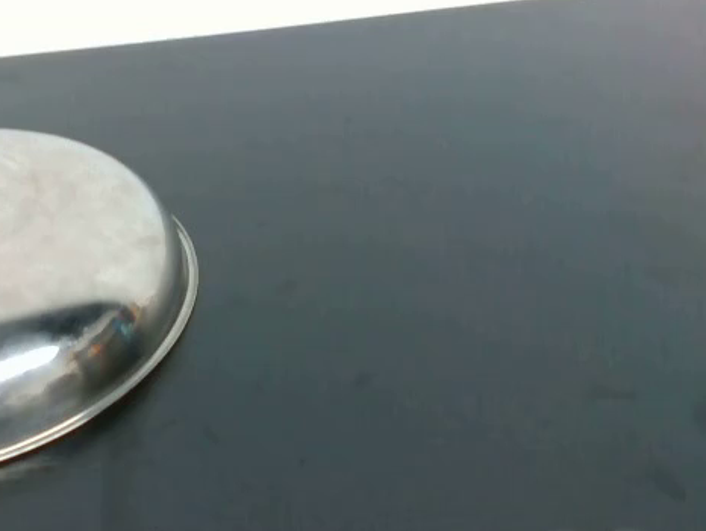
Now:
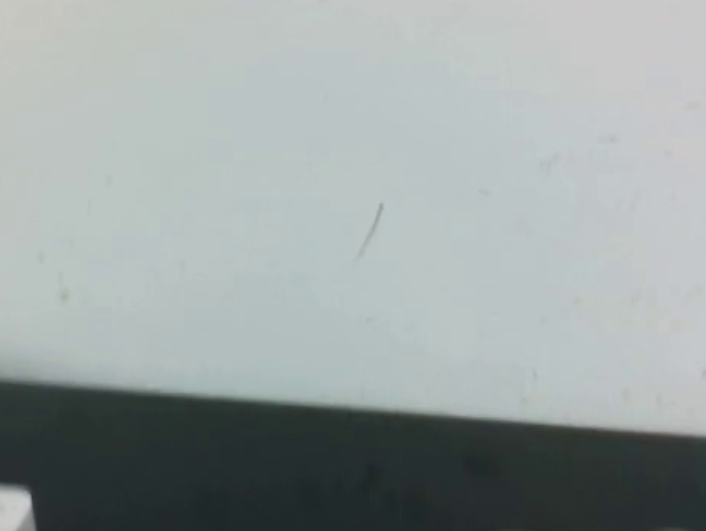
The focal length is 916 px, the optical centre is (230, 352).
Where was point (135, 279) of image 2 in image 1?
out of view
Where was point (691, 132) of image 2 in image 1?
out of view
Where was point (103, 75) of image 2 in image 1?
out of view
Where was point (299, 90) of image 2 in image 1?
out of view
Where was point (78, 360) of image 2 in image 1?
out of view
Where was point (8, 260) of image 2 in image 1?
out of view
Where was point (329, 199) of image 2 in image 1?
out of view
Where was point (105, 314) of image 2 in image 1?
out of view
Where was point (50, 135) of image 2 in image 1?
out of view
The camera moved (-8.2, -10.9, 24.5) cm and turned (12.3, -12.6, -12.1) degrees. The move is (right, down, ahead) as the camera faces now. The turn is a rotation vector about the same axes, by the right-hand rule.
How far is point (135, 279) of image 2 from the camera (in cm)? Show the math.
In image 1: out of view, so can't triangulate
Depth ~ 39.9 cm
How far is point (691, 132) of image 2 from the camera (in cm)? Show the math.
In image 1: out of view, so can't triangulate
Depth ~ 32.5 cm
